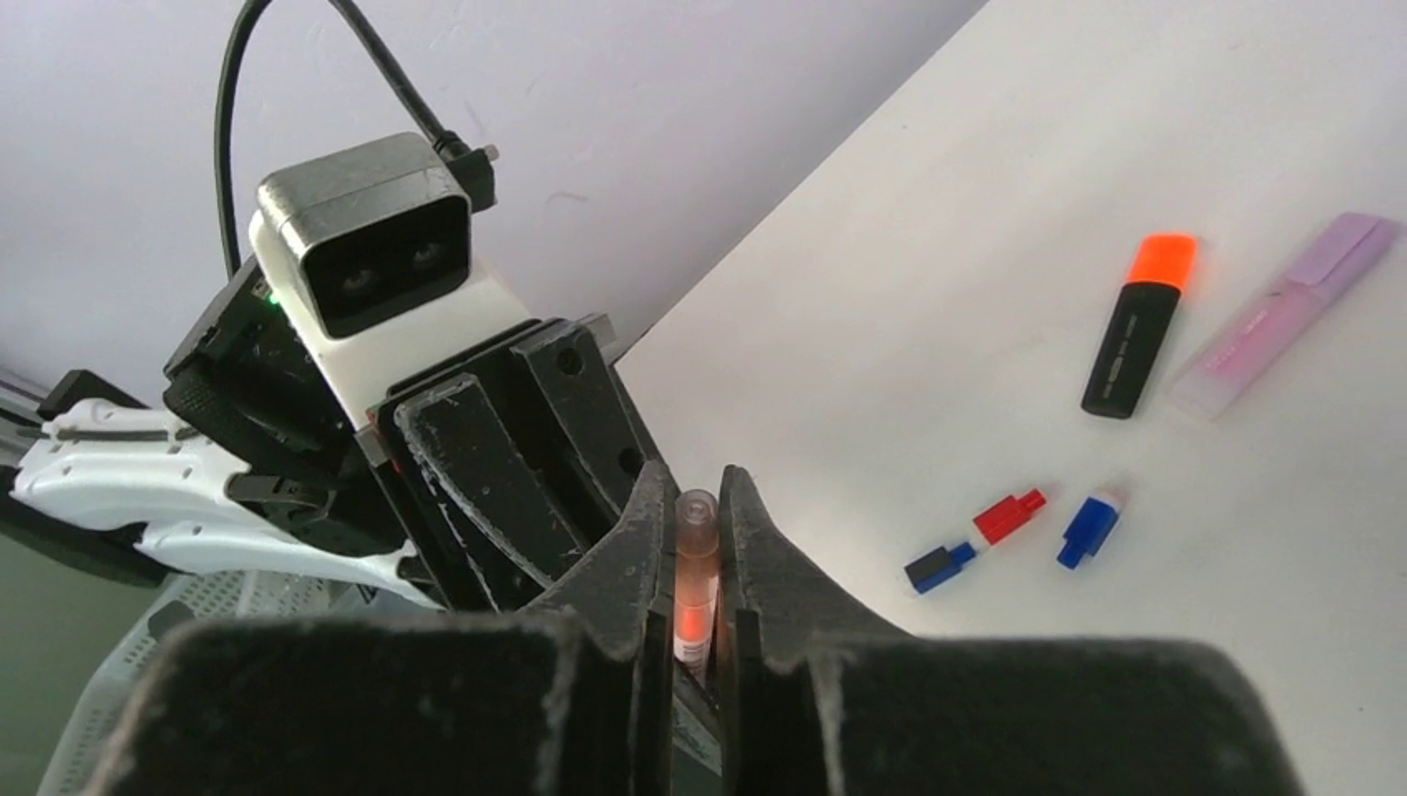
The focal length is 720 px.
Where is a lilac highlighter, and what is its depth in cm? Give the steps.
Position in the image: (1346, 252)
Edge pixels: (1265, 293), (1302, 331)
Span in the image = sqrt((1302 - 1265)^2 + (331 - 293)^2) = 53 px
Real span ≈ 2.3 cm
Distance = focal length * real span / span in the image = 720 * 2.3 / 53 = 31.2 cm
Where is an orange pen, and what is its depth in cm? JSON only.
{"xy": [1150, 294], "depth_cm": 35.4}
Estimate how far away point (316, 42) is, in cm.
51.6
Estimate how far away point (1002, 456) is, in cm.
37.0
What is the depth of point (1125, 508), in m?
0.32
